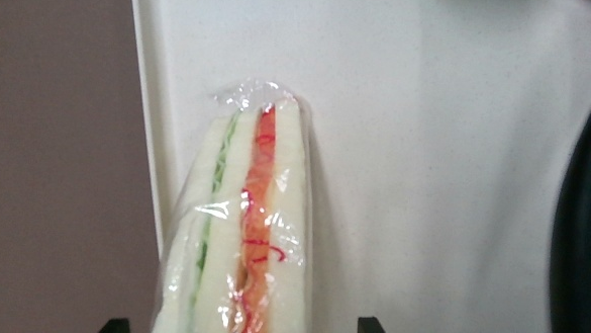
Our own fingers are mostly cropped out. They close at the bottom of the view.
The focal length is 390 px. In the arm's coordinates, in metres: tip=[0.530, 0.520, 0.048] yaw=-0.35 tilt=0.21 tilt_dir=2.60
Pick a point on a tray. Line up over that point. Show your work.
Tray: at (444, 86)
Going straight down, the gripper lands at: (247, 321)
Gap right in the picture ~ 0.082 m
Gap up in the picture ~ 0.096 m
Picture right, in the arm's axes = (cos(yaw), sin(yaw)) = (cos(-0.35), sin(-0.35)) = (0.939, -0.343)
Picture up, in the arm's axes = (-sin(yaw), cos(yaw)) = (0.343, 0.939)
Move = gap right * picture right + gap up * picture up = 0.082 * (0.939, -0.343) + 0.096 * (0.343, 0.939) = (0.110, 0.062) m
New position = tip + move = (0.530, 0.520) + (0.110, 0.062) = (0.640, 0.582) m
Distance to move = sqrt(0.110**2 + 0.062**2) = 0.126 m
Lined up before the move (within 0.02 m)? 0.126 >= 0.02, so no
